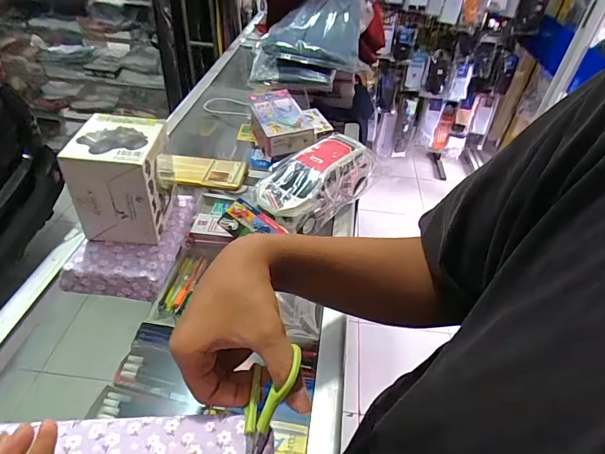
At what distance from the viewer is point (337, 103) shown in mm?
847

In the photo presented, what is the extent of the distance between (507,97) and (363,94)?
1.81 metres

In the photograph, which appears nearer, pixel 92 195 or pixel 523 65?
pixel 92 195

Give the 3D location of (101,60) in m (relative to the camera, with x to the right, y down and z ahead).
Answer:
(-0.978, -0.809, 1.912)

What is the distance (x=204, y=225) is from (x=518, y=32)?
80.16 inches

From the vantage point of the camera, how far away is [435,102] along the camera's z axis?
7.358ft

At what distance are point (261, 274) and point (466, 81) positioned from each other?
2.23 meters

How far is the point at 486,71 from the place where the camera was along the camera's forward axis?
212.5cm

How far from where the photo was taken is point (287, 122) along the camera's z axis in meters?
0.65

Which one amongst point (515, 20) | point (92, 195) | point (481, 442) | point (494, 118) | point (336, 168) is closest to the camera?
point (481, 442)

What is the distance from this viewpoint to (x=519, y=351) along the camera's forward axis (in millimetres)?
243

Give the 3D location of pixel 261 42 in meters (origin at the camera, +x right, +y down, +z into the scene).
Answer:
(-0.080, -0.357, 0.763)

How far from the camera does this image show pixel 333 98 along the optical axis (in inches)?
32.84

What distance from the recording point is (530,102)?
2094 mm

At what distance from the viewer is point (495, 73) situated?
212.1cm

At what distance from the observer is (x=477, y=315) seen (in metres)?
0.31

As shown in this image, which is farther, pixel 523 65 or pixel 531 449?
pixel 523 65

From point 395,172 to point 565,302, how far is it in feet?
7.62

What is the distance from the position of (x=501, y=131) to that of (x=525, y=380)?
2.51 metres

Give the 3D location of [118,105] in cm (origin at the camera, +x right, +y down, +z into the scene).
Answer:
(-96.7, -63.7, 206.7)

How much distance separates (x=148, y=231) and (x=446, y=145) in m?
2.31

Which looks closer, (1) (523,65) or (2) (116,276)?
(2) (116,276)

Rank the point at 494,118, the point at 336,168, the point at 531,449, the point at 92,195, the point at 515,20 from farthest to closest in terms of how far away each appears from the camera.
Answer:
the point at 494,118 → the point at 515,20 → the point at 336,168 → the point at 92,195 → the point at 531,449
